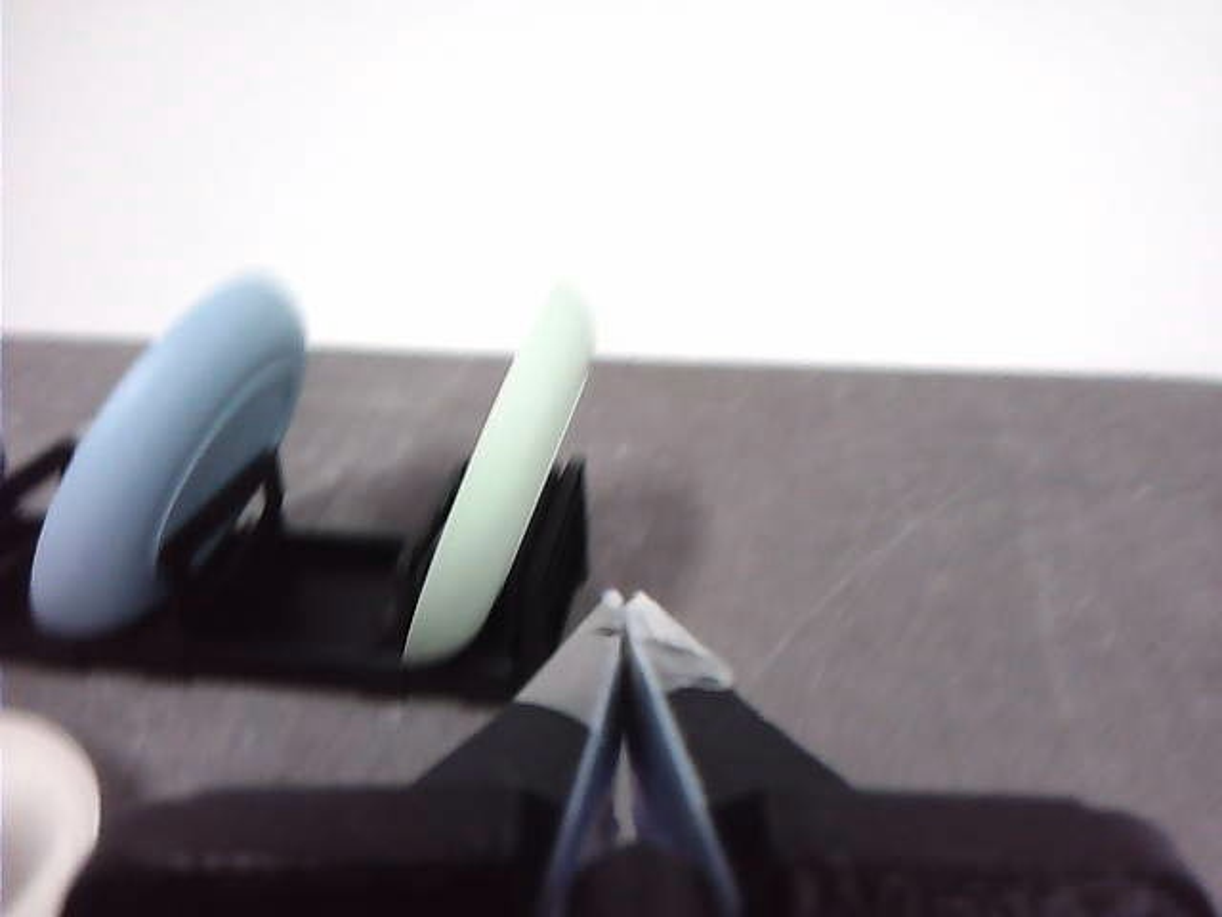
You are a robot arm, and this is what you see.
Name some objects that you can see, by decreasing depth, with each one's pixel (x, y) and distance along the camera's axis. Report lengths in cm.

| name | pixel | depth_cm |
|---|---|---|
| blue plate | [220, 390] | 36.9 |
| light green plate | [510, 463] | 32.4 |

